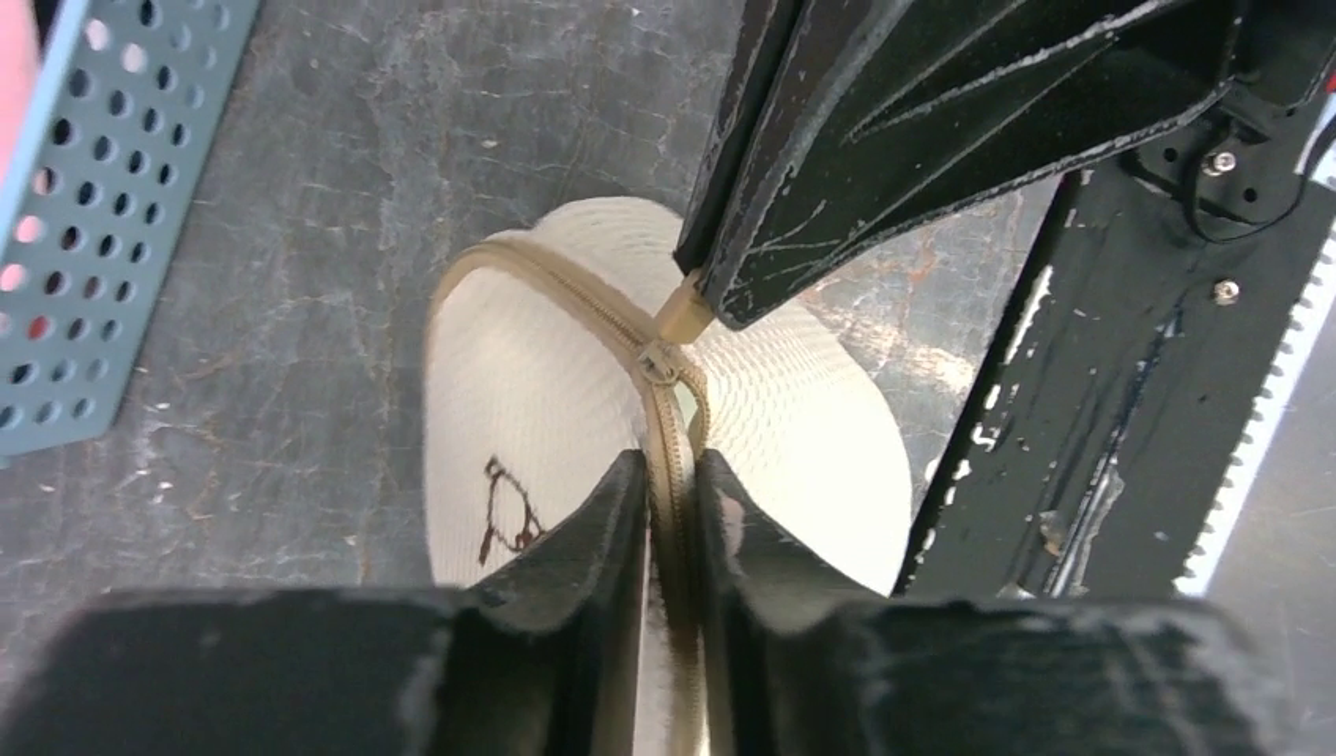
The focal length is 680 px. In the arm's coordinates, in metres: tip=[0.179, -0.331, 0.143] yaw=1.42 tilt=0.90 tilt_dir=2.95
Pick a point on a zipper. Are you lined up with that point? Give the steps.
Zipper: at (651, 358)
Where the gripper would land, going straight down: (670, 465)
Gap right in the image: about -0.004 m
Gap up in the image: about 0.023 m
Image right, in the arm's axes = (cos(yaw), sin(yaw)) = (cos(1.42), sin(1.42)) = (0.150, 0.989)
Image up, in the arm's axes = (-sin(yaw), cos(yaw)) = (-0.989, 0.150)
Move = gap right * image right + gap up * image up = -0.004 * (0.150, 0.989) + 0.023 * (-0.989, 0.150) = (-0.023, -0.001) m
New position = tip + move = (0.179, -0.331) + (-0.023, -0.001) = (0.156, -0.332) m
Distance to move = sqrt((-0.023)^2 + (-0.001)^2) = 0.023 m
Lined up (within 0.02 m)? 0.023 >= 0.02, so no
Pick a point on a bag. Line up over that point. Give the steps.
Bag: at (558, 389)
Where the gripper would land, going straight down: (670, 465)
Gap right in the image: about -0.026 m
Gap up in the image: about 0.017 m
Image right, in the arm's axes = (cos(yaw), sin(yaw)) = (cos(1.42), sin(1.42)) = (0.150, 0.989)
Image up, in the arm's axes = (-sin(yaw), cos(yaw)) = (-0.989, 0.150)
Move = gap right * image right + gap up * image up = -0.026 * (0.150, 0.989) + 0.017 * (-0.989, 0.150) = (-0.021, -0.023) m
New position = tip + move = (0.179, -0.331) + (-0.021, -0.023) = (0.158, -0.354) m
Distance to move = sqrt((-0.021)^2 + (-0.023)^2) = 0.031 m
Lined up to begin with (within 0.02 m)? 0.031 >= 0.02, so no
